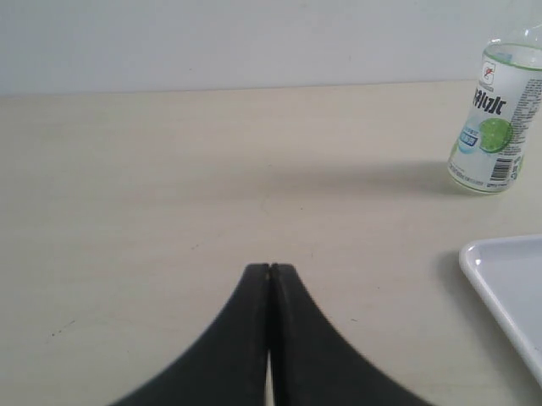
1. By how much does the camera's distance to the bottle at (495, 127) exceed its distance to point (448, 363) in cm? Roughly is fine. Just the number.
12
